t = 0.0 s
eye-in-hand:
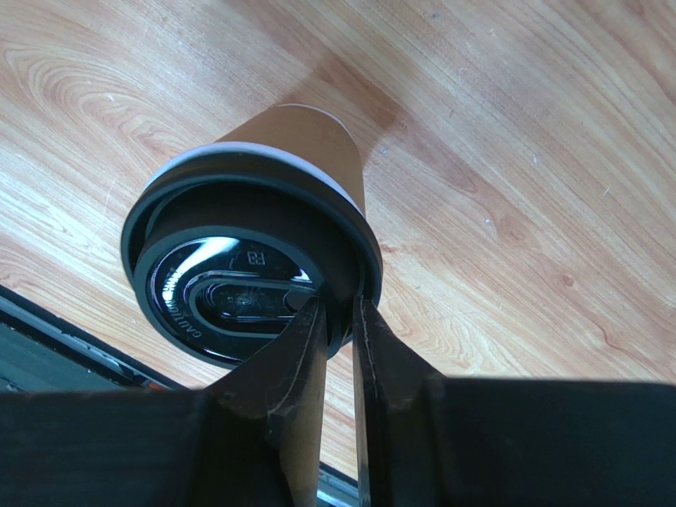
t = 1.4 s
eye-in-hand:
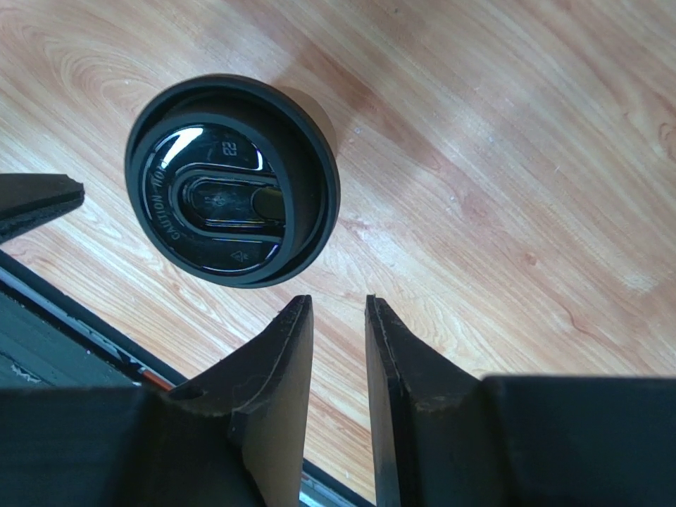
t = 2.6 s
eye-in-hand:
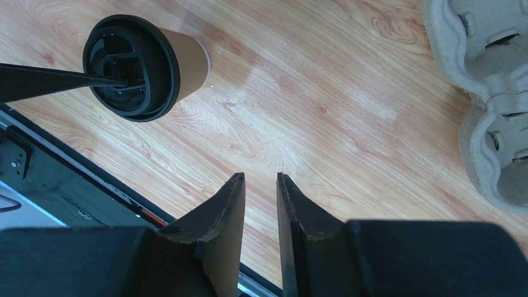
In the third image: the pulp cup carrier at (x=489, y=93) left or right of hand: Right
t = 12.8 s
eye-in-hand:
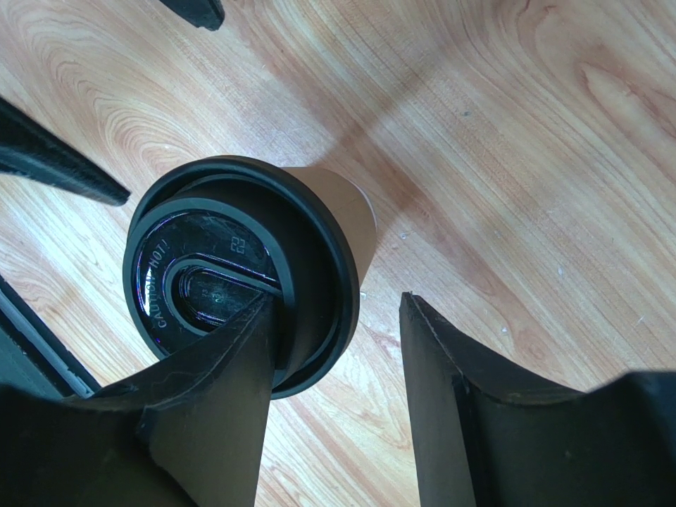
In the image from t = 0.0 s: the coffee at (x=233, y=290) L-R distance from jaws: Left by 33 millimeters
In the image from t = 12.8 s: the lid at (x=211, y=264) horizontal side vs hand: Left
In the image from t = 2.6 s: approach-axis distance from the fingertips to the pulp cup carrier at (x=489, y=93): 78 millimeters
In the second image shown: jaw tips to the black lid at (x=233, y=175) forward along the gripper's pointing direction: 44 millimeters
